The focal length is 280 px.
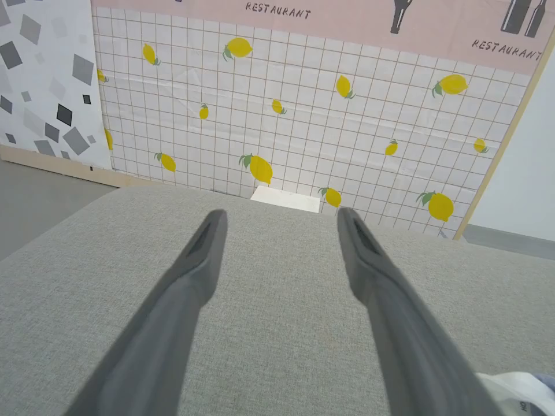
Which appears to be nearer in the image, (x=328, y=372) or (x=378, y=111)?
(x=328, y=372)

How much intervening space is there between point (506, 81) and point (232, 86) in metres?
0.74

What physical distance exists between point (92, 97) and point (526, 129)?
1.47m

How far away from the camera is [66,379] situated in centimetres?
18.8

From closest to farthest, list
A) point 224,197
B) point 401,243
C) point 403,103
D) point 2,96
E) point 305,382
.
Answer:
point 305,382 < point 401,243 < point 224,197 < point 403,103 < point 2,96

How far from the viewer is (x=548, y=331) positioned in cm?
27.5

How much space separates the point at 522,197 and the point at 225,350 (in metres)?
1.25

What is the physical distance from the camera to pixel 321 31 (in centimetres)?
72.3

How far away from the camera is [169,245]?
0.32 metres

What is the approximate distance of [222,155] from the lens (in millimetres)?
944

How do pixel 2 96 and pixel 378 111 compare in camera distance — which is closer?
pixel 378 111

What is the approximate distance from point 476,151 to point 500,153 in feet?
0.22

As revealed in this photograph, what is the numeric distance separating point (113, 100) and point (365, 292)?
1.08 meters

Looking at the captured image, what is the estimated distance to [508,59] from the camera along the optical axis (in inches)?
26.98

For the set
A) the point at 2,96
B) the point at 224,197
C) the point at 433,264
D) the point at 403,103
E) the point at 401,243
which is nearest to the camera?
the point at 433,264

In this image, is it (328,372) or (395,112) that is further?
(395,112)

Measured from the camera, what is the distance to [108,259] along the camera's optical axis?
0.958 ft

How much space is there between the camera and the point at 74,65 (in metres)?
0.87

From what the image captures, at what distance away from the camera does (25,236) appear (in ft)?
2.67

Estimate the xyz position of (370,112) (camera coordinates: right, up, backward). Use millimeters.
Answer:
(267, 277, -801)

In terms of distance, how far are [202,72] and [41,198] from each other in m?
0.76

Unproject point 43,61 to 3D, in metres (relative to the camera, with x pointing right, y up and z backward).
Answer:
(-0.793, 0.497, -0.887)

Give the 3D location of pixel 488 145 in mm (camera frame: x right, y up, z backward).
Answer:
(600, 178, -787)
